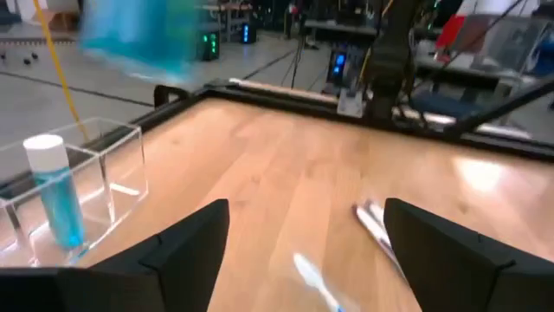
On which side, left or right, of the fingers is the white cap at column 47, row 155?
left

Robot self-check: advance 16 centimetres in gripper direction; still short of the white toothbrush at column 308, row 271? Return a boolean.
false

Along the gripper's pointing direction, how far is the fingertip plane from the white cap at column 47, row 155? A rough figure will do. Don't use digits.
nine centimetres

